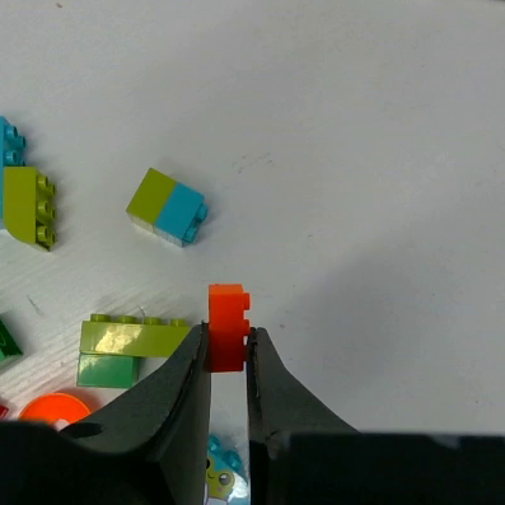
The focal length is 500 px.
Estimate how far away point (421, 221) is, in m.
0.353
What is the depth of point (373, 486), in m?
0.031
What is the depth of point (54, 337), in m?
0.319
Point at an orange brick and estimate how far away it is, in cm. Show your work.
Pixel: (228, 322)
Opposite edges: (228, 284), (228, 372)
Span in pixels = 372 - 284 = 88 px
Real span ≈ 2.5 cm
Depth = focal length * real span / span in pixels = 500 * 2.5 / 88 = 14.2 cm
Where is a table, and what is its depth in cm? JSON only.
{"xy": [430, 159], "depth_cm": 35.9}
